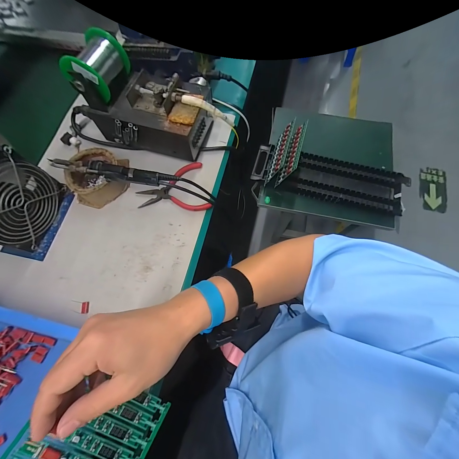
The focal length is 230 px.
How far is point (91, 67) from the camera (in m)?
0.326
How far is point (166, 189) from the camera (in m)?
0.385
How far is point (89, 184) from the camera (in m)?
0.363
